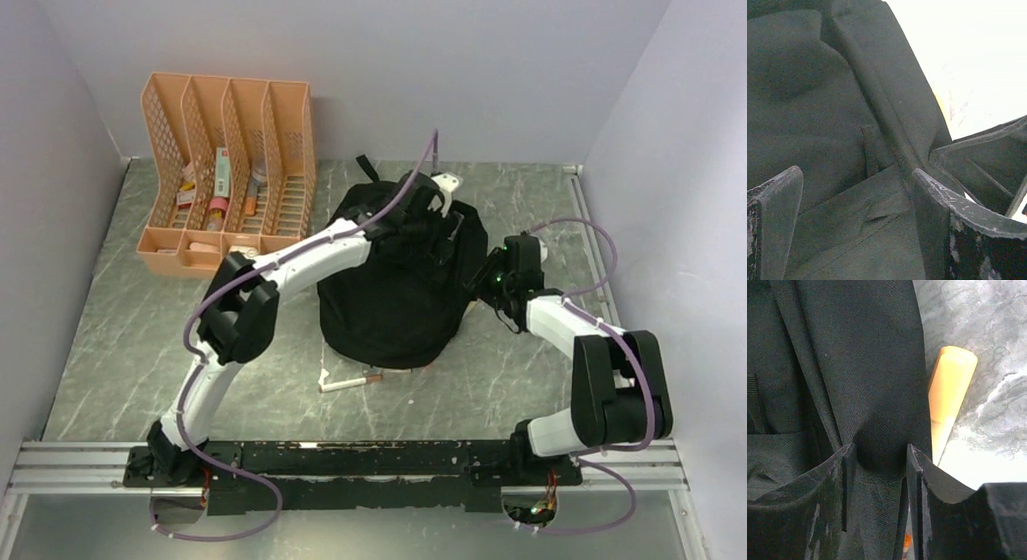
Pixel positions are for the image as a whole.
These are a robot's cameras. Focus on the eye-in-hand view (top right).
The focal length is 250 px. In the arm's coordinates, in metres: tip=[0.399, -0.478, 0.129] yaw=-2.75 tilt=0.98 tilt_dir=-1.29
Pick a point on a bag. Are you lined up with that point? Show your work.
Bag: at (765, 99)
Where the gripper would land if lowered vertically: (849, 169)
Error right in the picture ≈ -0.059 m
Error up in the picture ≈ 0.048 m
Picture right, in the arm's axes = (cos(yaw), sin(yaw)) = (cos(-2.75), sin(-2.75)) = (-0.924, -0.382)
Picture up, in the arm's axes = (-sin(yaw), cos(yaw)) = (0.382, -0.924)
Move = error right · picture right + error up · picture up = -0.059 · (-0.924, -0.382) + 0.048 · (0.382, -0.924) = (0.073, -0.022) m
Target = tip + move = (0.399, -0.478) + (0.073, -0.022) = (0.472, -0.500) m
Distance to move = √(0.073² + (-0.022)²) = 0.076 m
Lined up (within 0.02 m)? 0.076 ≥ 0.02, so no
